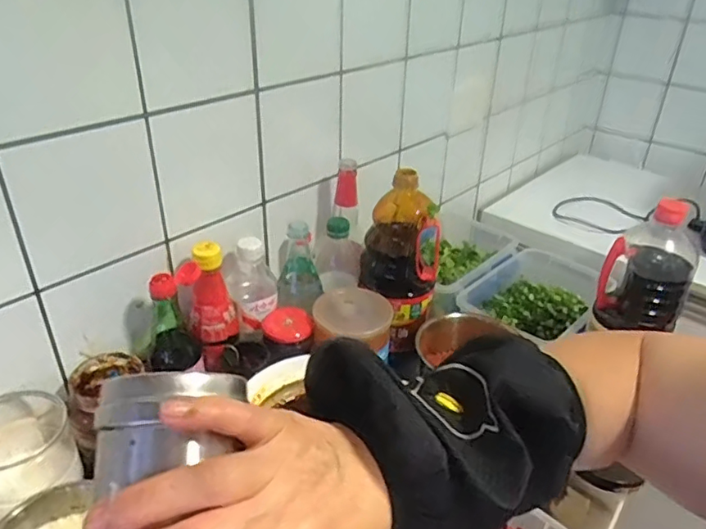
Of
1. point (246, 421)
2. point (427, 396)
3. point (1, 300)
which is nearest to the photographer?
point (246, 421)

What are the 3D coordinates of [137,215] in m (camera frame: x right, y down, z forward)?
(-0.254, -0.057, 0.663)

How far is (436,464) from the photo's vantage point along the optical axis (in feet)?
0.799

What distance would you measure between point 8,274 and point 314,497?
458mm

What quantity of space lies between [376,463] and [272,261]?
0.596 meters

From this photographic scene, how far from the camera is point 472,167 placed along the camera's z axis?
1.315 metres

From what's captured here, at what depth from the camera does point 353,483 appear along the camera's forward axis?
0.825 ft

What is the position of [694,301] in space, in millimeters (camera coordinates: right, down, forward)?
(650, 71, 1074)

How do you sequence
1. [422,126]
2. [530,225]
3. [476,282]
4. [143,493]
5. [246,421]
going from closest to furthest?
[143,493], [246,421], [476,282], [422,126], [530,225]

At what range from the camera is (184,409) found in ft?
0.695

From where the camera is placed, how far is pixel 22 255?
0.553 m

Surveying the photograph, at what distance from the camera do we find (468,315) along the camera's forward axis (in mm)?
856

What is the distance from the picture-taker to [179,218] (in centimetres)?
67.5

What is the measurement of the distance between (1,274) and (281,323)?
12.59 inches

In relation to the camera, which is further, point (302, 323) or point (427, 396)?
point (302, 323)

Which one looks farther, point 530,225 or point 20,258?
point 530,225

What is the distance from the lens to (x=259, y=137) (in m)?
0.743

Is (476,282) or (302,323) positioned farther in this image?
(476,282)

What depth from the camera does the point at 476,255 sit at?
113.1cm

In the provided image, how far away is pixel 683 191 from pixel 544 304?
131.4 centimetres

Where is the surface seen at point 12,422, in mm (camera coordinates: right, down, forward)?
(-359, 167, 594)

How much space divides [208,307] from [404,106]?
567mm

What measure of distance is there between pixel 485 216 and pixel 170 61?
925 millimetres
